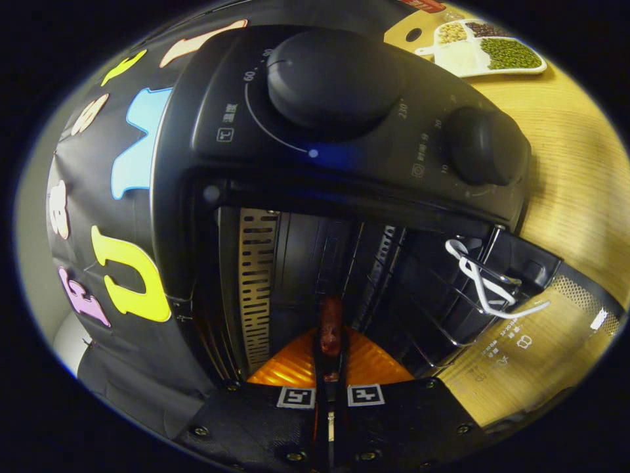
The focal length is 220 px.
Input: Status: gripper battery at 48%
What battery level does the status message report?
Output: 48%
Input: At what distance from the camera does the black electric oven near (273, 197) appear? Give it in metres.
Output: Approx. 0.062m.
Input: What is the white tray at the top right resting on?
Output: A light wooden surface
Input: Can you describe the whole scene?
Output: A fisheye view shows a black countertop oven with two dials and its glass door open, with a gripper holding a dark reddish item at the opening. Colourful letters are on a black surface to the left. To the right is a light wooden surface, with a white divided tray of beans or grains at the top.
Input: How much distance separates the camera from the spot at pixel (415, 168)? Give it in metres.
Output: Approx. 0.060m.
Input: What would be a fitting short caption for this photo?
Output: Gripper reaching into an open oven
